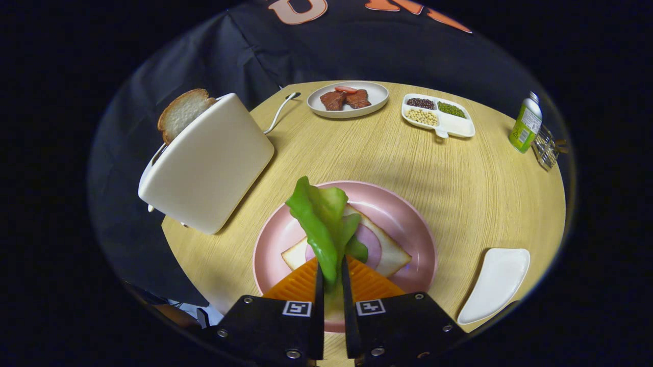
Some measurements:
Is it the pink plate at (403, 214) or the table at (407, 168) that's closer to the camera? The pink plate.
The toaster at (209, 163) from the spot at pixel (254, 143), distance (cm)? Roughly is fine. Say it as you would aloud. Nine centimetres.
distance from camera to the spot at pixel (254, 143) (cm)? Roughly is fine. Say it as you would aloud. Twenty-four centimetres.
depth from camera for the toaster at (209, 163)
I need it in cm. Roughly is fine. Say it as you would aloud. Eighteen centimetres.
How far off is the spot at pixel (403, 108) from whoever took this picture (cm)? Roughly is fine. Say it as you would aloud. Twenty-nine centimetres.
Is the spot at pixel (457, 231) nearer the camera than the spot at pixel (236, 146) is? Yes.
